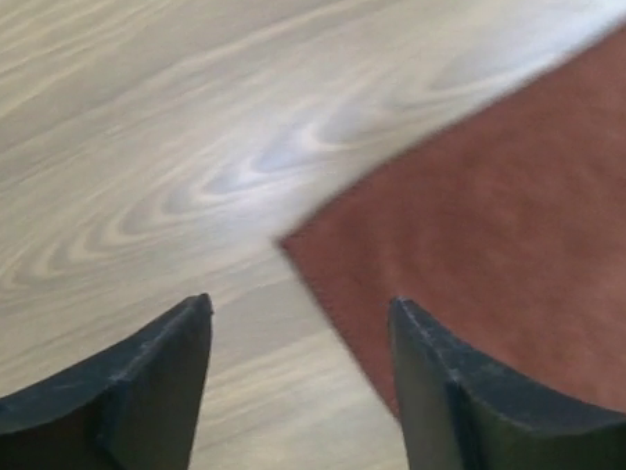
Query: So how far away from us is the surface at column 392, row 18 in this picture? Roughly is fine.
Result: 25 cm
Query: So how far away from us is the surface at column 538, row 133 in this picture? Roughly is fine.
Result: 25 cm
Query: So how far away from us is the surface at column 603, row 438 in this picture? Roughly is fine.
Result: 4 cm
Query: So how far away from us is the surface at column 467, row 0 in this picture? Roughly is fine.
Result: 25 cm
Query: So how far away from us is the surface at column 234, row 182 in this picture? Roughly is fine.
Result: 27 cm
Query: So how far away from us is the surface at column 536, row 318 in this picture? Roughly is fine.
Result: 27 cm
